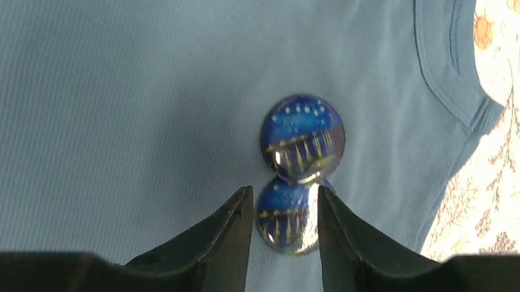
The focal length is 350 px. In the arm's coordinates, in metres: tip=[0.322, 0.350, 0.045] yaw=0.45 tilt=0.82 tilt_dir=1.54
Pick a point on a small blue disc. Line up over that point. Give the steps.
Small blue disc: pixel (303, 130)
Spot straight below the gripper: (260, 179)
Error right in the image ≈ 0.019 m
Error up in the image ≈ 0.024 m
Image right, in the arm's axes = (cos(yaw), sin(yaw)) = (cos(0.45), sin(0.45)) = (0.900, 0.435)
Image up, in the arm's axes = (-sin(yaw), cos(yaw)) = (-0.435, 0.900)
Move = error right · image right + error up · image up = 0.019 · (0.900, 0.435) + 0.024 · (-0.435, 0.900) = (0.007, 0.030) m
New position = tip + move = (0.322, 0.350) + (0.007, 0.030) = (0.329, 0.380) m
Length of the move = √(0.007² + 0.030²) = 0.031 m
Lined up to begin with (within 0.02 m)? 0.031 ≥ 0.02, so no
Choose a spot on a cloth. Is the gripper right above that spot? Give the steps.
Cloth: pixel (152, 45)
Spot straight below the gripper: (260, 179)
Error right in the image ≈ -0.047 m
Error up in the image ≈ 0.062 m
Image right, in the arm's axes = (cos(yaw), sin(yaw)) = (cos(0.45), sin(0.45)) = (0.900, 0.435)
Image up, in the arm's axes = (-sin(yaw), cos(yaw)) = (-0.435, 0.900)
Move = error right · image right + error up · image up = -0.047 · (0.900, 0.435) + 0.062 · (-0.435, 0.900) = (-0.069, 0.035) m
New position = tip + move = (0.322, 0.350) + (-0.069, 0.035) = (0.253, 0.385) m
Length of the move = √((-0.069)² + 0.035²) = 0.077 m
Lined up (within 0.02 m)? 0.077 ≥ 0.02, so no
